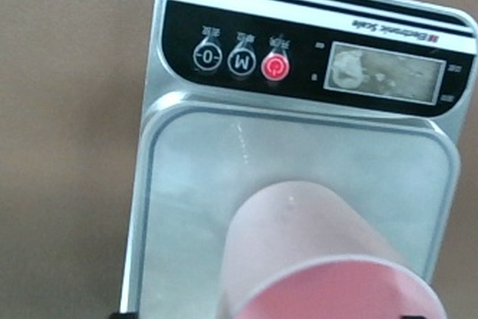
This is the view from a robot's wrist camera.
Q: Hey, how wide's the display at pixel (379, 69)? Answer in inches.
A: 0.8 in
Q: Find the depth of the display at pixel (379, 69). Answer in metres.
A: 0.251 m
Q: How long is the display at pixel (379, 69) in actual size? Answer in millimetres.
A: 53 mm
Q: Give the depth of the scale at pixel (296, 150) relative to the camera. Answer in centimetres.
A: 24.4 cm
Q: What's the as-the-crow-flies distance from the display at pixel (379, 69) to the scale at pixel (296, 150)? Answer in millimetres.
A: 52 mm
